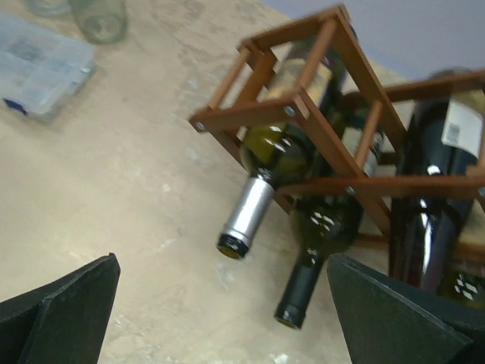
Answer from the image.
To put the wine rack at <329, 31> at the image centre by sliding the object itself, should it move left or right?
left
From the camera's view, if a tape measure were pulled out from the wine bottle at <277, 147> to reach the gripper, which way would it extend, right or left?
left
